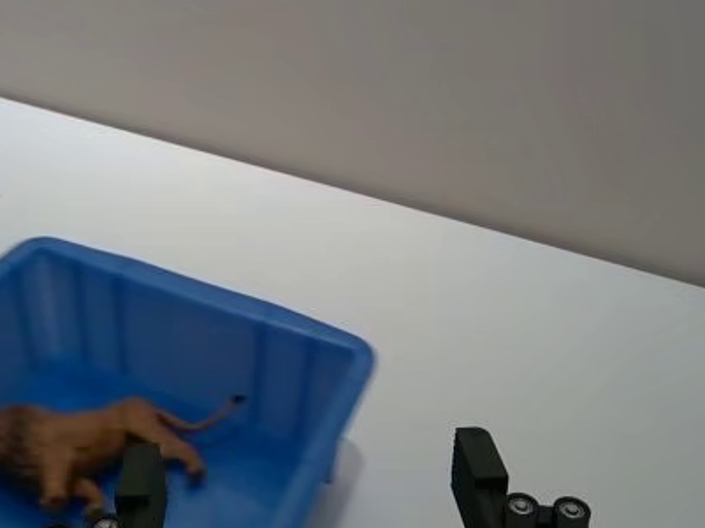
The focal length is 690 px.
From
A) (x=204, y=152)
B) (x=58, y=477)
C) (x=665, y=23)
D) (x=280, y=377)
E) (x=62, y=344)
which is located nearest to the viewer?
(x=58, y=477)

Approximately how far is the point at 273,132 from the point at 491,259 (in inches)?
7.94

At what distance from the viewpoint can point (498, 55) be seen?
0.480 metres

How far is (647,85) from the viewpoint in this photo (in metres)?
0.462

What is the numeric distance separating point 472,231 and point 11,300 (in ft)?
1.092

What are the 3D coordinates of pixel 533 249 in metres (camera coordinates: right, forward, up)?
(0.131, 0.519, 0.011)

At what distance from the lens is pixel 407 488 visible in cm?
33.4

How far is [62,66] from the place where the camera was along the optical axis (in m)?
0.587

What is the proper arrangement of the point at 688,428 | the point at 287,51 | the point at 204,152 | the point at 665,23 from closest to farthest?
the point at 688,428, the point at 665,23, the point at 287,51, the point at 204,152

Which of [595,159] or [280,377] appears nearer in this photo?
[280,377]

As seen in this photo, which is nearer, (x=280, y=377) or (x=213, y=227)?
(x=280, y=377)

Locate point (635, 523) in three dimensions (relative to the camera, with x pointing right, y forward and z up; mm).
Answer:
(135, 340, -124)

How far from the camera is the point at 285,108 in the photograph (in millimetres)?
548

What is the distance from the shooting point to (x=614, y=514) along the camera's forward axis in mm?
342

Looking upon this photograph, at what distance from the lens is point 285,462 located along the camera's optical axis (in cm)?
32.5

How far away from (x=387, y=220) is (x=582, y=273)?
14.2cm

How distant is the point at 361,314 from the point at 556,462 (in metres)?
0.141

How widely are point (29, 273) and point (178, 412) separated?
9.9 centimetres

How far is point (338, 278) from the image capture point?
46.0cm

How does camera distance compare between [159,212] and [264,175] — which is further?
[264,175]

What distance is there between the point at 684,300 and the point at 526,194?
0.129m

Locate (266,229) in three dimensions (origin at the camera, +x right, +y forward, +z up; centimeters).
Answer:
(-6.2, 49.3, 2.4)

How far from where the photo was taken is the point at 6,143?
530 mm
